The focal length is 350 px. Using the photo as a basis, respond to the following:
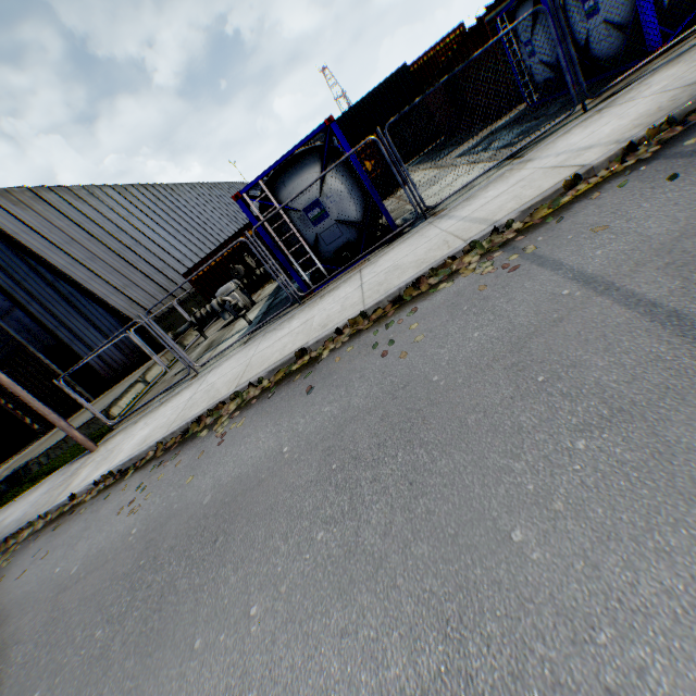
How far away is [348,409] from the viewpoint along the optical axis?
3938 millimetres

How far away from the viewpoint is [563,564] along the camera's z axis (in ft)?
5.40

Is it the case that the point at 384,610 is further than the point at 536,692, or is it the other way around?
the point at 384,610

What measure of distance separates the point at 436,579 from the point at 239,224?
145ft

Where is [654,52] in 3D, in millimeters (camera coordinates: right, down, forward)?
(6536, -6304, 7430)

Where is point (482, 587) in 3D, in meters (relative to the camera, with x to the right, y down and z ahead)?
(0.68, 1.22, 1.77)

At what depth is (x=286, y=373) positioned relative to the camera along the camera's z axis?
611 centimetres

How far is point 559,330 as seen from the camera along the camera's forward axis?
9.57 feet

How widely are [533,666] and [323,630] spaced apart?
118cm

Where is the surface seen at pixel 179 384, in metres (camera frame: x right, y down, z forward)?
(-5.10, 1.10, 10.55)

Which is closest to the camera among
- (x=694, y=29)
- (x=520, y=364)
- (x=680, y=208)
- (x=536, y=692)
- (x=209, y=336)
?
(x=536, y=692)

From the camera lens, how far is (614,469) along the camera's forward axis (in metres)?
1.84

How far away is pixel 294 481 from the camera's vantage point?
3471mm

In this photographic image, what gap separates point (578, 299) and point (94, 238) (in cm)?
2465

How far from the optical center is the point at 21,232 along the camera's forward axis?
1666 centimetres

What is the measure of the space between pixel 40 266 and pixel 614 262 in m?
22.5

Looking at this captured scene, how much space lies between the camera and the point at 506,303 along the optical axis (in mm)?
3717

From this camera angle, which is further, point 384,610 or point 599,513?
point 384,610

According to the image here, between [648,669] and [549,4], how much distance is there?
9672 millimetres

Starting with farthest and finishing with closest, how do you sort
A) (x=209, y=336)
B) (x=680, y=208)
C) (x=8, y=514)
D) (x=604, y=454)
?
1. (x=209, y=336)
2. (x=8, y=514)
3. (x=680, y=208)
4. (x=604, y=454)

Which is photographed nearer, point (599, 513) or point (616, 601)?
point (616, 601)

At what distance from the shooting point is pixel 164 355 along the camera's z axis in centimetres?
1712

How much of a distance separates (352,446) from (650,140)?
5605 millimetres
